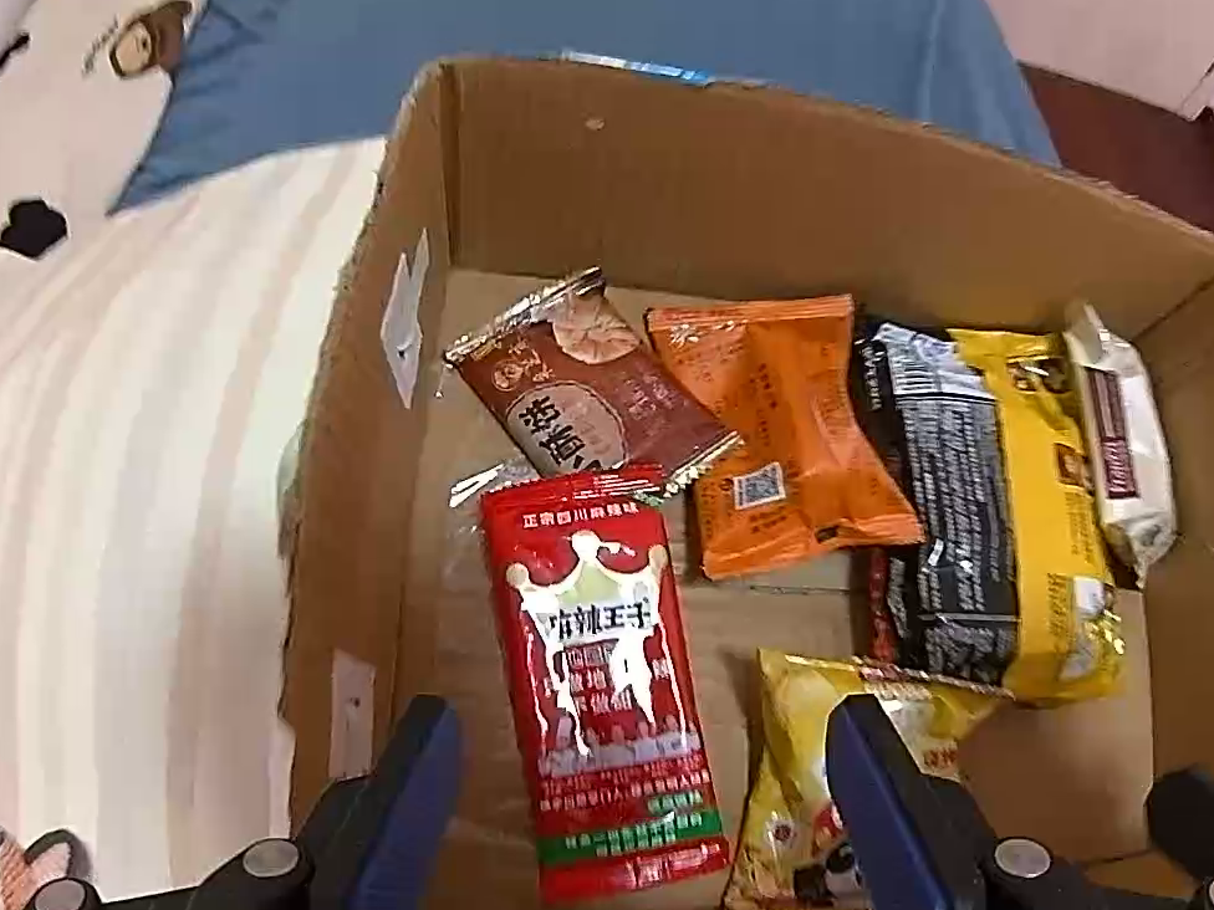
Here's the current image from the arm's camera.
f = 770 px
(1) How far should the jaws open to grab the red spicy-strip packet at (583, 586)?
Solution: 5.7 centimetres
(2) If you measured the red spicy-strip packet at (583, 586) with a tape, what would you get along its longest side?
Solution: 13.8 centimetres
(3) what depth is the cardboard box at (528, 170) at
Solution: 24.1 centimetres
